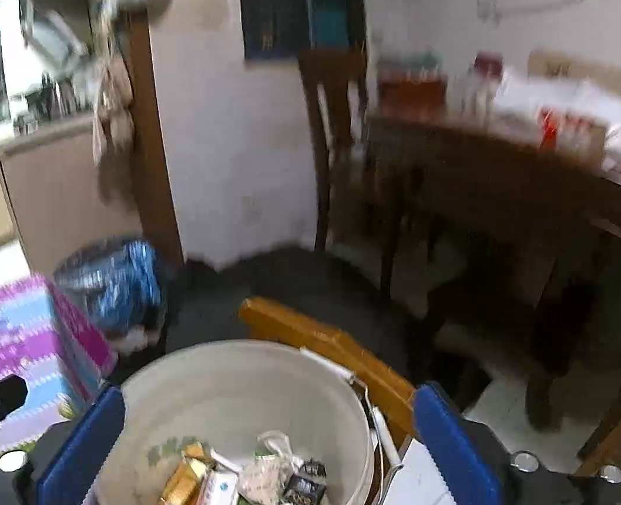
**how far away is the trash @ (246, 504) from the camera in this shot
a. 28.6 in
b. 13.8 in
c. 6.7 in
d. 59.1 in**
b.

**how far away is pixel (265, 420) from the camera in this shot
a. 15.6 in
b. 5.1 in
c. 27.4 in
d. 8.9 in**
a.

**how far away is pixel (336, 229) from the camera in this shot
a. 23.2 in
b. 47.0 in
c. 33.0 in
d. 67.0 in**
d.

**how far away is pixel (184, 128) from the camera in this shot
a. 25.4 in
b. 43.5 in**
b.

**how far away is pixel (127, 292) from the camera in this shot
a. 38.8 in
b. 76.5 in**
a.

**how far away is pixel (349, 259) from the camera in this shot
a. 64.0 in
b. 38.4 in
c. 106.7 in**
a.

